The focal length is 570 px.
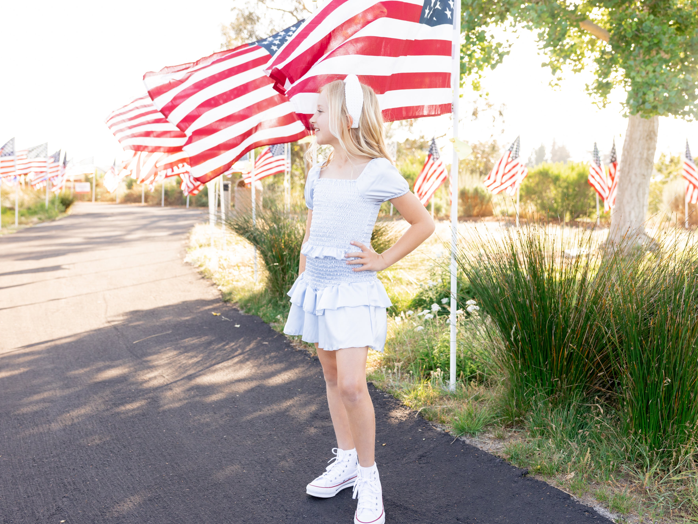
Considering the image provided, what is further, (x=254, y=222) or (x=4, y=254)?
(x=4, y=254)

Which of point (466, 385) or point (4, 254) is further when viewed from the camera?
point (4, 254)

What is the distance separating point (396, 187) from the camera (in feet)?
8.42

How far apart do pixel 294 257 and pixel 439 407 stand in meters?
3.64

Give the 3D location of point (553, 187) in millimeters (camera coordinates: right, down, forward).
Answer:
(9131, -3353, 25412)

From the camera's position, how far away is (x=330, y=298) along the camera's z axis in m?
2.60

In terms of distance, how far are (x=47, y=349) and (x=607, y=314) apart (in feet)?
17.5

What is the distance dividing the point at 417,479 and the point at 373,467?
0.51 metres

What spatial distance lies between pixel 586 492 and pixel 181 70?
209 inches

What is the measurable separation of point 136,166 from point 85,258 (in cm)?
536

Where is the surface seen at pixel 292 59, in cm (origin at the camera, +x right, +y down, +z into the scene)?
(-43, -151, 423)

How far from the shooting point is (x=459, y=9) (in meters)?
4.18

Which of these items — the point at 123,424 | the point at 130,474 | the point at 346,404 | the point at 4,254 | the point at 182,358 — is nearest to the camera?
the point at 346,404

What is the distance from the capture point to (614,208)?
1187 centimetres

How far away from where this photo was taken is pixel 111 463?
328 cm

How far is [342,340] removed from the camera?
2541 millimetres

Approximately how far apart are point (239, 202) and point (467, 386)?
1021cm

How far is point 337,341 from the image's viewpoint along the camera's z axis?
2552 millimetres

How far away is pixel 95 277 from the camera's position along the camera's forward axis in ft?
34.8

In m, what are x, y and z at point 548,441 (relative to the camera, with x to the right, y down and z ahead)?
(1.14, 1.02, 3.24)

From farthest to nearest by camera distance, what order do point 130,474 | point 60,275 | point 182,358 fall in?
point 60,275
point 182,358
point 130,474

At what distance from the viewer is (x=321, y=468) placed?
3219 mm
